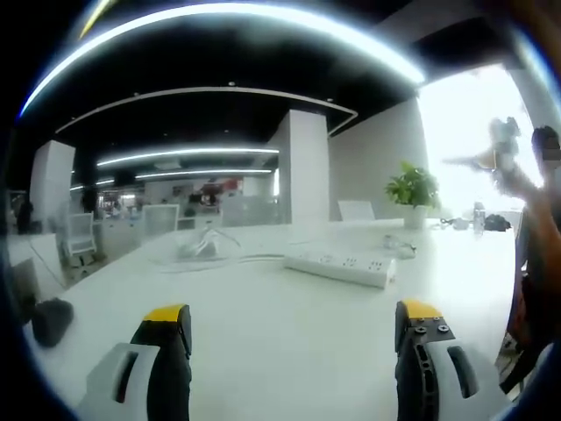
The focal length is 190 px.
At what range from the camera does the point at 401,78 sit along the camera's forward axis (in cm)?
165.7

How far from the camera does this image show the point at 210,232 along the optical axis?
1.453ft

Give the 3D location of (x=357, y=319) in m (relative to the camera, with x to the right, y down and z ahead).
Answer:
(0.074, 0.110, 0.169)

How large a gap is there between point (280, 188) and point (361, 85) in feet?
7.15

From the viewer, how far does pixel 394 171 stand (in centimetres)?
229.5

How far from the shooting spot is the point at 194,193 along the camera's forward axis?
393.9 cm

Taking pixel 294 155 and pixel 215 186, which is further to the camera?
pixel 215 186

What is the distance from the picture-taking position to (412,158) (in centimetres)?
200.1

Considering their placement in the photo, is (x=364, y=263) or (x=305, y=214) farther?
(x=305, y=214)

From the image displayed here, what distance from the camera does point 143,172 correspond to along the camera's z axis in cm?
344.2

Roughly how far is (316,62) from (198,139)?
9.403 feet

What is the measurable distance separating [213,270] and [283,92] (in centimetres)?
284.9

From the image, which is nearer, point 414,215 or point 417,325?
point 417,325

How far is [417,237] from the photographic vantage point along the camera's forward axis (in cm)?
60.0

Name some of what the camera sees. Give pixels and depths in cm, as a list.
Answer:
- white power strip (342,266): 28.4 cm
- potted plant (412,189): 77.5 cm
- white desk (289,342): 14.0 cm

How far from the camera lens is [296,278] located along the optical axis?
294mm

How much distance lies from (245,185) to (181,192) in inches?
63.15

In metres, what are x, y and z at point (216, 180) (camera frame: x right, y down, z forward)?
(-1.724, -0.883, 4.124)
